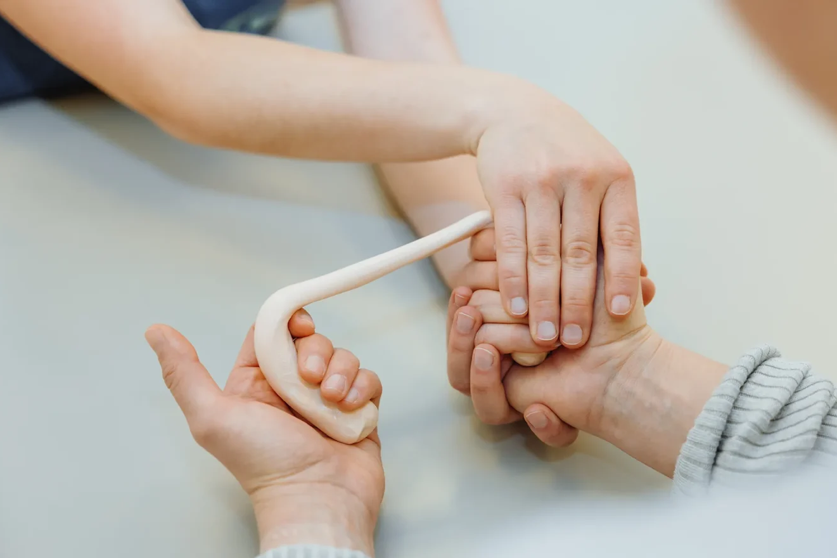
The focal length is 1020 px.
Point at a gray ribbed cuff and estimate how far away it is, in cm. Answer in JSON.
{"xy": [713, 425], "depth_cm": 47.6}
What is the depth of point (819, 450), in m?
0.463
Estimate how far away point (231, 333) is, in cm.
55.6
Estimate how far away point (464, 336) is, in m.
0.522
